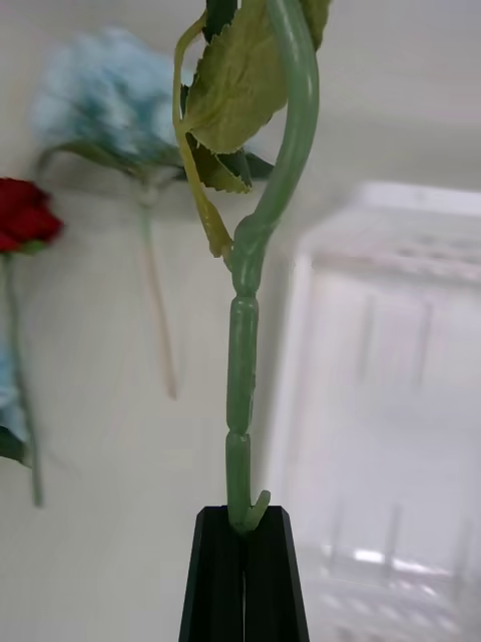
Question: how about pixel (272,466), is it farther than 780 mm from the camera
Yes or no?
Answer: no

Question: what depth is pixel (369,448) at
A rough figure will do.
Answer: 344 mm

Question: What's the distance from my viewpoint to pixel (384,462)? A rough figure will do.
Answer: 342 mm

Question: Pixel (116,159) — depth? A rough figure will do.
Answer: 366 mm

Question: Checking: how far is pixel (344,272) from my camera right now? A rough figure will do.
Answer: 348 mm

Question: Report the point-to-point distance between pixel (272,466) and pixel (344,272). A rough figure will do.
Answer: 187 mm

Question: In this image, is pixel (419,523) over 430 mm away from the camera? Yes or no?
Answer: no

